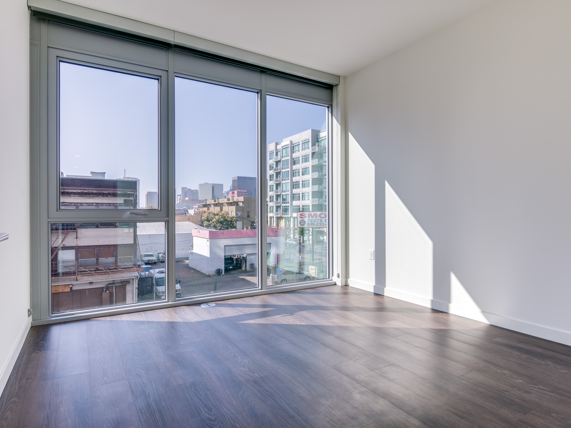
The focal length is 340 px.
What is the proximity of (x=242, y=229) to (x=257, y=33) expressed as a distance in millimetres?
1987

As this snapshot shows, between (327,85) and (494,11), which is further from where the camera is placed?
(327,85)

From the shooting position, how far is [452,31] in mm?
3117

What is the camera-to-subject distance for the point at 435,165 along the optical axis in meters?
3.27

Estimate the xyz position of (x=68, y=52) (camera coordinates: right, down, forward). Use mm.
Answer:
(-1841, -1371, 2920)

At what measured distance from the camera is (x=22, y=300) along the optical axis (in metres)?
2.55

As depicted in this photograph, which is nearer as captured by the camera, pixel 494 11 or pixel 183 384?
pixel 183 384

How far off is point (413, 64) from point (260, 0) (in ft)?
5.48

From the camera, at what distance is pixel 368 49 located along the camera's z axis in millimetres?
3618

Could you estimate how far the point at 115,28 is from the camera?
300 cm

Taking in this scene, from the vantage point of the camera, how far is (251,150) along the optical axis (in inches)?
152

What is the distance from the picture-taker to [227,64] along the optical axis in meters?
3.67

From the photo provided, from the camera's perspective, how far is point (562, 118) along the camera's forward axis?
7.97 feet

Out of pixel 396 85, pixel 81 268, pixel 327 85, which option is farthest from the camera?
pixel 327 85

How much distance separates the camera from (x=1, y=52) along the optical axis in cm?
195

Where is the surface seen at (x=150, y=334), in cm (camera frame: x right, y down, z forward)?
(-103, 92, 262)

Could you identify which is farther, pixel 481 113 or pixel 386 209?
pixel 386 209

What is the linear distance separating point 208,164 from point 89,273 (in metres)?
1.50

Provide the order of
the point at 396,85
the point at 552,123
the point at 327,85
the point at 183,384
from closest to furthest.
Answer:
1. the point at 183,384
2. the point at 552,123
3. the point at 396,85
4. the point at 327,85

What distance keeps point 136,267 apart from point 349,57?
3.13 m

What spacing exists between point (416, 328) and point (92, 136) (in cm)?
321

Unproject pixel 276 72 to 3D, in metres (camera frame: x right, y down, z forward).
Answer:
(-0.10, -1.64, 3.96)

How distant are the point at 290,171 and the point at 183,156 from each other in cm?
128
